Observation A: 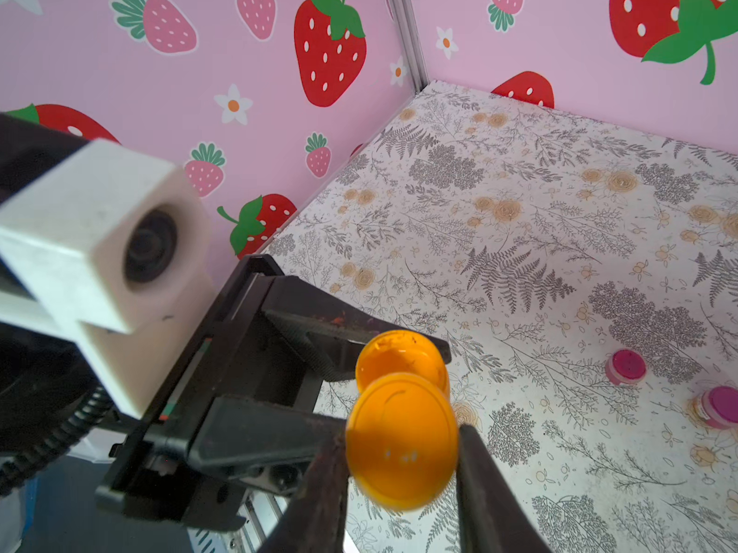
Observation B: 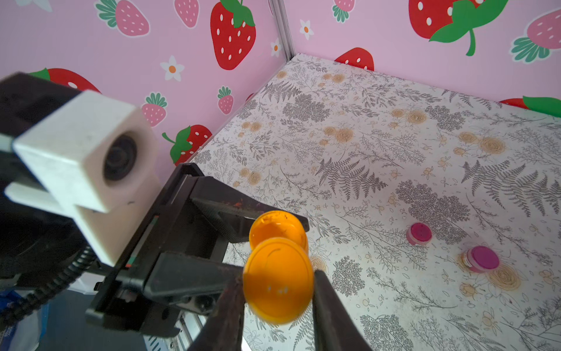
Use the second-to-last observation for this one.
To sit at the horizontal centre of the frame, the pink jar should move left.
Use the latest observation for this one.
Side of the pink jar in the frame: right.
